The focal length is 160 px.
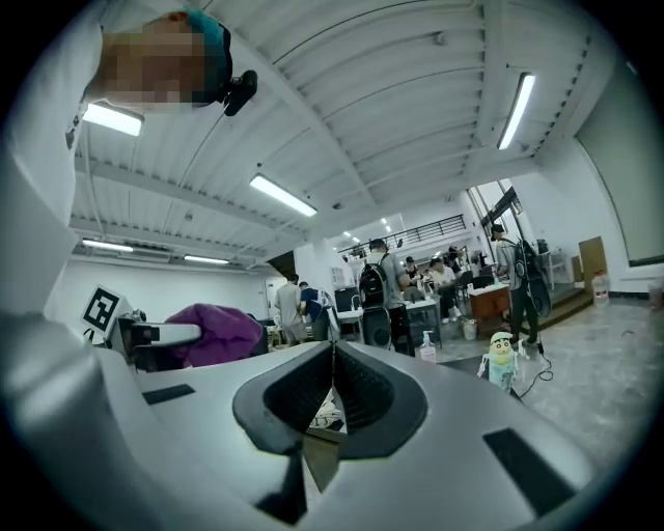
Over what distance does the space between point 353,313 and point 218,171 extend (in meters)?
3.104

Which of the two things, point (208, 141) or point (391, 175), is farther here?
point (391, 175)

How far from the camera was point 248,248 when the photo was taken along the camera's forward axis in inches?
162.16

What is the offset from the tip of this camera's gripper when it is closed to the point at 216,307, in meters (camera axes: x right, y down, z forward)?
(-0.167, 0.010, 0.092)

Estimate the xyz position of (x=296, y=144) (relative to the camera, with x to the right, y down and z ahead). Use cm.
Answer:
(-41.9, -137.0, 150.6)

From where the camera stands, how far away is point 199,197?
1.769 meters

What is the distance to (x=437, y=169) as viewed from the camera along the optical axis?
2.185 m

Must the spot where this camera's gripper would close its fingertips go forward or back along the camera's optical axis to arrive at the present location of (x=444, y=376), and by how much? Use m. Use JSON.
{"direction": "back", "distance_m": 0.051}

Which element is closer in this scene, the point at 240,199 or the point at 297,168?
the point at 297,168

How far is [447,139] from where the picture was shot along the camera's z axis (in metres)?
1.547

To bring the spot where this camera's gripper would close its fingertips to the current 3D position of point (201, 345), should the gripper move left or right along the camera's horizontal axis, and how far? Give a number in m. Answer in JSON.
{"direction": "left", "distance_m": 0.183}

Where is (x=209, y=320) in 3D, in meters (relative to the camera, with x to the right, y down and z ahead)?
(-0.175, 0.079, 0.181)

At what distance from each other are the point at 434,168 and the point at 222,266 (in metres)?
5.771

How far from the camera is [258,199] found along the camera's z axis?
2.319 meters

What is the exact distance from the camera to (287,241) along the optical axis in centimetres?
415.1

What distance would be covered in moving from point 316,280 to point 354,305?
45.57 inches

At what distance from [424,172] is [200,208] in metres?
3.883

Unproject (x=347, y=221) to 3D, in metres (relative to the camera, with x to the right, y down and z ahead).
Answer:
(0.311, -0.972, 3.415)

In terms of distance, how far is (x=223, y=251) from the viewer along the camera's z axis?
11.673ft

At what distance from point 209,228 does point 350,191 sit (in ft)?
9.580

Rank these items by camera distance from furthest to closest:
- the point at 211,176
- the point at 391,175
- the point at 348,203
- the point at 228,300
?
1. the point at 228,300
2. the point at 348,203
3. the point at 391,175
4. the point at 211,176

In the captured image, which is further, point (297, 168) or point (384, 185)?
point (384, 185)

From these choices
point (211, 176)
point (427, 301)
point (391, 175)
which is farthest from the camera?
point (427, 301)

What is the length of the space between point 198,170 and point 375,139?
2.208 m

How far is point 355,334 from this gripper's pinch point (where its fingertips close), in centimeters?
302.7

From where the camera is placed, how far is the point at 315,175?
2.085 meters

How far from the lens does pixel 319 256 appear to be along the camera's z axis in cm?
375.3
